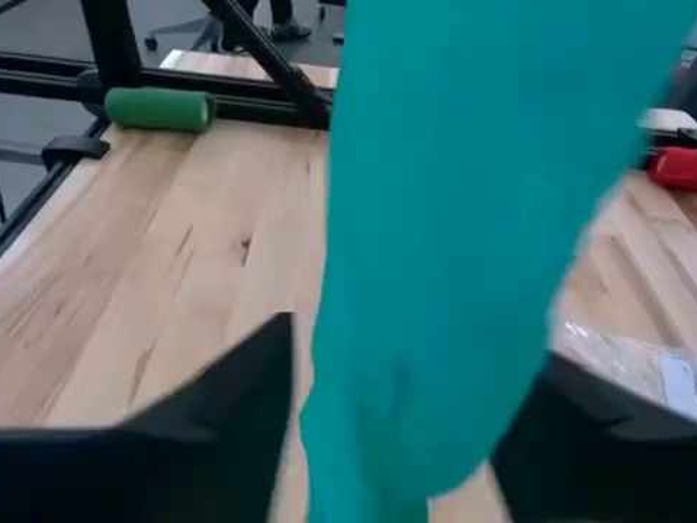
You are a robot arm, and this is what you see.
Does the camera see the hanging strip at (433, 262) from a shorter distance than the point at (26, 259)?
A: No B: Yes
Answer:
B
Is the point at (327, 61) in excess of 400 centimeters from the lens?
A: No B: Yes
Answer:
A
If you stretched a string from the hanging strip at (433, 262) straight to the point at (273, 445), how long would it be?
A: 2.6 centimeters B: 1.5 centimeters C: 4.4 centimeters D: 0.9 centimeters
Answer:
C
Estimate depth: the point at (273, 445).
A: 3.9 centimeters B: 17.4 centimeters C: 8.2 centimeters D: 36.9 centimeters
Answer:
C
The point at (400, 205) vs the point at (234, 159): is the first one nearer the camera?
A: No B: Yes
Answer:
B
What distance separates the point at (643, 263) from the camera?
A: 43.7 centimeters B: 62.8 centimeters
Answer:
A
